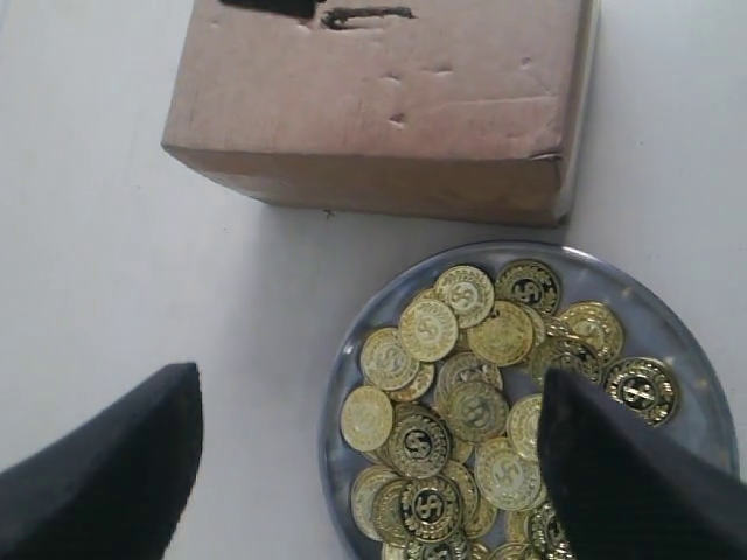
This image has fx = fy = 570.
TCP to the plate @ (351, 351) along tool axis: 19 centimeters.
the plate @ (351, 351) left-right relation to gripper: Left.
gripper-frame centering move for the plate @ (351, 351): 1 centimeter to the left, 10 centimeters down.
